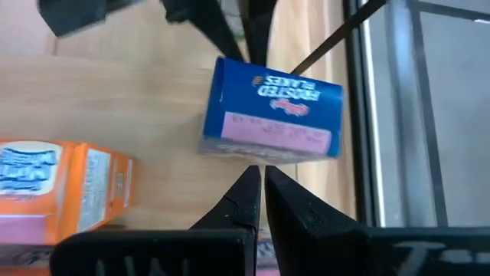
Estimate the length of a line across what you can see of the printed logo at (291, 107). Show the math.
True size ≈ 2.0 cm
Edge pixels: (270, 101), (308, 112)
Size in pixels = √((308 − 270)² + (112 − 101)²) = 40 px
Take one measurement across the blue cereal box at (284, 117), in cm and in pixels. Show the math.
True size ≈ 7.0 cm
Edge pixels: (208, 104), (341, 128)
Size in pixels = √((341 − 208)² + (128 − 104)²) = 135 px
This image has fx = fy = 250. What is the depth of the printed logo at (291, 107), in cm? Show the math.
Distance from the camera = focal length × true size / size in pixels = 250 × 2.0 / 40 = 12.5 cm
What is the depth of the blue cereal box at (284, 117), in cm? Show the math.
Distance from the camera = focal length × true size / size in pixels = 250 × 7.0 / 135 = 13.0 cm
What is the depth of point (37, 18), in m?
0.263
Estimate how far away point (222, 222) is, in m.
0.061
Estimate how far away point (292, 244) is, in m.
0.068
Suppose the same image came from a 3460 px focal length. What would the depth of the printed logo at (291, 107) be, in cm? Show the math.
Distance from the camera = focal length × true size / size in pixels = 3460 × 2.0 / 40 = 173.0 cm
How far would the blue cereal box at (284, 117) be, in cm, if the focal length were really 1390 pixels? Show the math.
Distance from the camera = focal length × true size / size in pixels = 1390 × 7.0 / 135 = 72.1 cm
